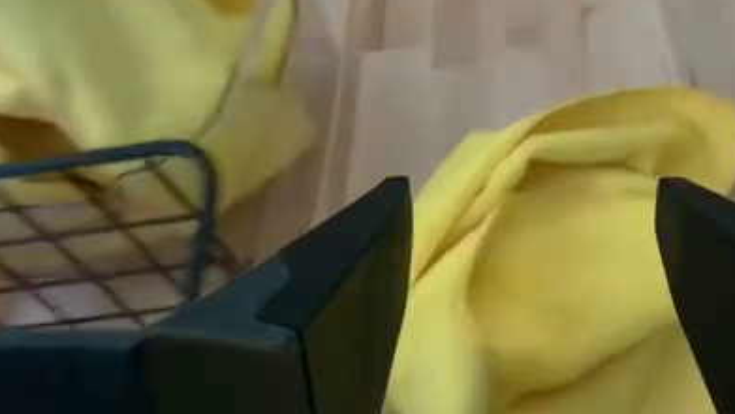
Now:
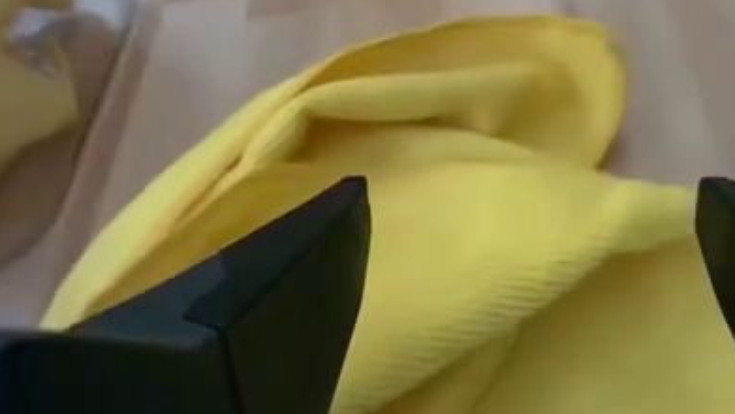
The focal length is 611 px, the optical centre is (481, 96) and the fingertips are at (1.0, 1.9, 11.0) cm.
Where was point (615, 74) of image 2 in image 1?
out of view
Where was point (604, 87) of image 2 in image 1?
[731, 145]
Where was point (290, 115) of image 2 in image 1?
[519, 159]
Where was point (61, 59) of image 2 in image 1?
[300, 98]
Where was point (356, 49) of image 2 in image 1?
[557, 109]
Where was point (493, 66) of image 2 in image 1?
[650, 125]
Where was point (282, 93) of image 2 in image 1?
[505, 139]
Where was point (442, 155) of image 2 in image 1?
[620, 189]
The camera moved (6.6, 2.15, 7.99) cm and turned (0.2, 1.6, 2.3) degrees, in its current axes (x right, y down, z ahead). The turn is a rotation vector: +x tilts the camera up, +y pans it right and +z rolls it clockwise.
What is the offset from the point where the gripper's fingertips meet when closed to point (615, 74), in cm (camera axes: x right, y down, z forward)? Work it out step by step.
In image 1: out of view, so can't triangulate
Depth ≈ 19.6 cm
Right of the camera = (x - centre x) × depth / focal length = (615 - 481) × 19.6 / 611 = 4.3 cm
Down from the camera = (y - centre y) × depth / focal length = (74 - 96) × 19.6 / 611 = -0.7 cm
Offset = (right, down, depth) - fingertips = (4.3, -0.7, 19.6) - (1.0, 1.9, 11.0) = (3.3, -2.6, 8.6) cm
Would the fingertips close on that exact spot? no
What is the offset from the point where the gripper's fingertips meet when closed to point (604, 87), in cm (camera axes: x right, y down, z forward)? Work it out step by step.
In image 1: (731, 145)
Lens distortion: small
Without the rotation = (731, 145) rotated by (-0.2, -1.6, -2.3) degrees = (713, 137)
Shift in x = 713 - 604 = 109 px
Pixels from centre = 713 - 481 = 232 px
Depth = (focal length × move right - pixels from centre × move ahead) / shift = (611 × 6.6 - 232 × 7.99) / 109 = (4032.6 - 1853.68) / 109 = 2178.92 / 109 = 20.0 cm
Right of the camera = (x - centre x) × depth / focal length = (604 - 481) × 20.0 / 611 = 4.0 cm
Down from the camera = (y - centre y) × depth / focal length = (87 - 96) × 20.0 / 611 = -0.3 cm
Offset = (right, down, depth) - fingertips = (4.0, -0.3, 20.0) - (1.0, 1.9, 11.0) = (3.0, -2.2, 9.0) cm
Would the fingertips close on that exact spot? no
